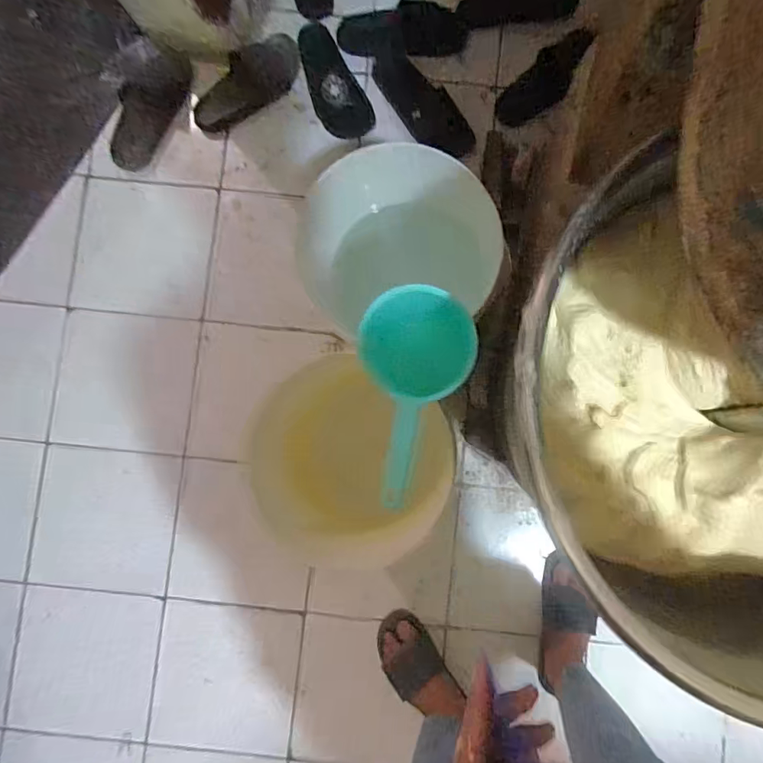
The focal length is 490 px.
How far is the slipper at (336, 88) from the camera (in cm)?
101.5
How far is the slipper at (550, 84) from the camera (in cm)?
103.7
